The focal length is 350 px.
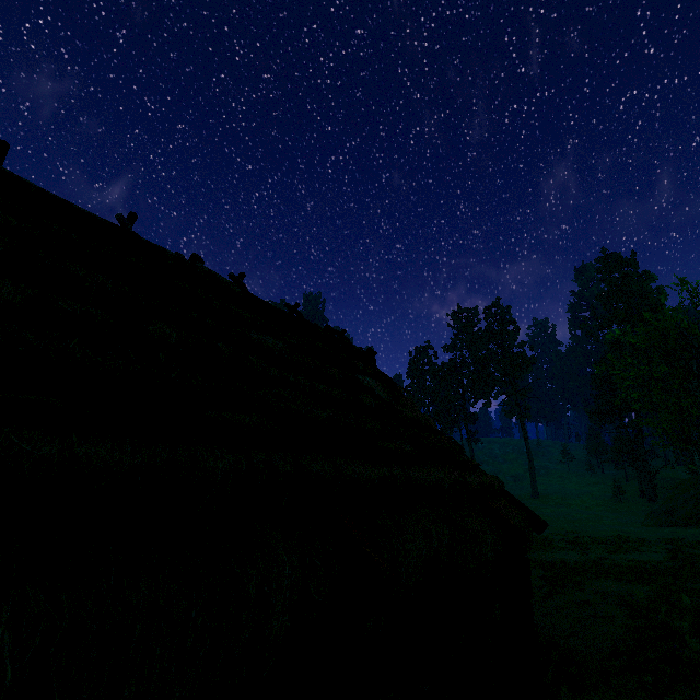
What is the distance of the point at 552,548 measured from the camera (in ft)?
70.4

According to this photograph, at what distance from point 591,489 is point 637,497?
22.7ft

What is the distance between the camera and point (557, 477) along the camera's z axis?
75375mm

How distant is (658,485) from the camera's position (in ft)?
205

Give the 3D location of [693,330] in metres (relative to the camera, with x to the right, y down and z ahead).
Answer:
(33.97, -1.89, 34.56)

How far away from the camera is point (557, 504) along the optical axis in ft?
175

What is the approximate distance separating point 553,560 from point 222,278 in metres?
21.0

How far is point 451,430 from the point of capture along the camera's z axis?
66125 millimetres

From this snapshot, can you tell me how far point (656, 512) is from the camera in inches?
1399

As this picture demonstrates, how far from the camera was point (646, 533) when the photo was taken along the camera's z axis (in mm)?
30797

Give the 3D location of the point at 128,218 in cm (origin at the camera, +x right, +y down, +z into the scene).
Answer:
(-385, -229, 609)

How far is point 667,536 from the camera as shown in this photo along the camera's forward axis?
93.1 feet

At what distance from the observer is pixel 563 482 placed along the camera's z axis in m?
70.9

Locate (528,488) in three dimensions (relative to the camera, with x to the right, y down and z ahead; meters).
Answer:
(35.77, 27.67, 70.00)

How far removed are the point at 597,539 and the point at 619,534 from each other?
7113mm
